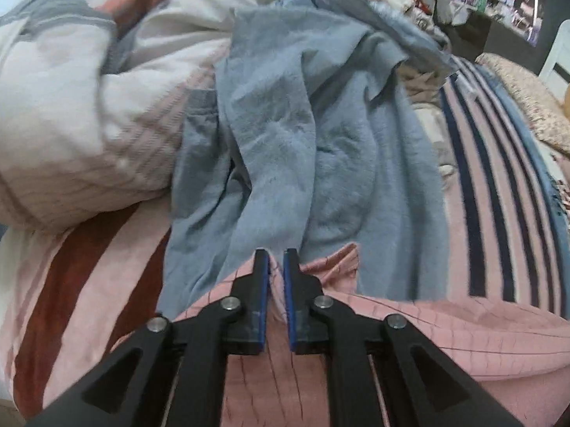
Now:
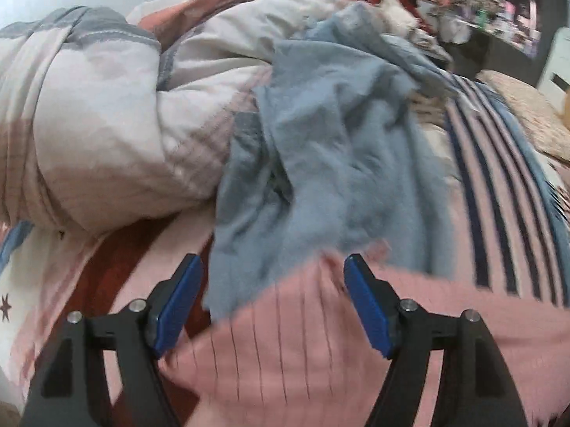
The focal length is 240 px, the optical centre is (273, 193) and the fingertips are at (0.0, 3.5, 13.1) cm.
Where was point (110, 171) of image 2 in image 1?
[54, 166]
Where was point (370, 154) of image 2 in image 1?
[346, 135]
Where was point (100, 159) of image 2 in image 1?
[44, 155]
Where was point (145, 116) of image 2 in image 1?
[84, 103]
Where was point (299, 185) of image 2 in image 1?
[256, 172]
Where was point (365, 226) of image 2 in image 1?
[338, 221]
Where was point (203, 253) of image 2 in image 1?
[159, 249]
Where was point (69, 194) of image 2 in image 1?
[25, 193]
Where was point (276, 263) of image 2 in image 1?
[223, 264]
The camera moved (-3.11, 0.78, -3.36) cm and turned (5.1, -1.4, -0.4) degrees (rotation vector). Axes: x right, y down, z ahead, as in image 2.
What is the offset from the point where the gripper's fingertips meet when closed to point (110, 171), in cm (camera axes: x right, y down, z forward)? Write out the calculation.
Same point in image 1: (54, 166)
Lens distortion: too large to triangulate
Estimated depth ≈ 16.5 cm
Right of the camera ≈ -13.6 cm
Down from the camera ≈ -1.9 cm
From the fingertips = (right, down, depth) - fingertips = (-13.6, -1.9, 16.5) - (0.0, 3.5, 13.1) = (-13.6, -5.4, 3.4) cm
If I closed now, would that point be between the fingertips? no
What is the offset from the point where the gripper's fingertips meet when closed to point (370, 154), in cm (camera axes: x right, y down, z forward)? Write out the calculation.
Same point in image 1: (346, 135)
Lens distortion: too large to triangulate
Estimated depth ≈ 21.0 cm
Right of the camera ≈ 9.1 cm
Down from the camera ≈ -3.7 cm
From the fingertips = (right, down, depth) - fingertips = (9.1, -3.7, 21.0) - (0.0, 3.5, 13.1) = (9.1, -7.2, 7.9) cm
If I closed now, would that point be between the fingertips? no
